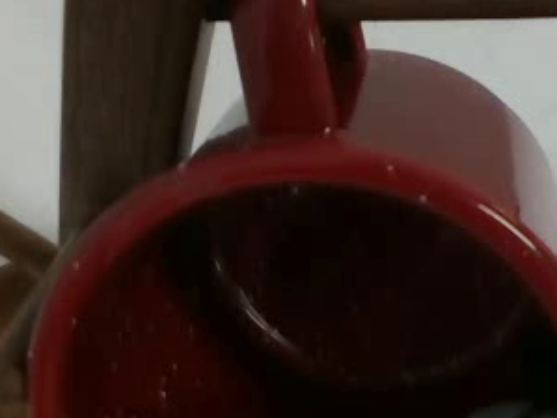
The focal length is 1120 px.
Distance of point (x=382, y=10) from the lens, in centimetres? 17.6 centimetres
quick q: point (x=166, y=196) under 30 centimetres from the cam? yes
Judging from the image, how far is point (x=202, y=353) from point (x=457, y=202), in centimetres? 8.8 centimetres
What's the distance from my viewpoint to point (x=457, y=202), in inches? 6.2 inches
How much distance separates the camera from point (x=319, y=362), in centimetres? 24.7 centimetres
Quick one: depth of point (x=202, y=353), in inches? 9.0 inches
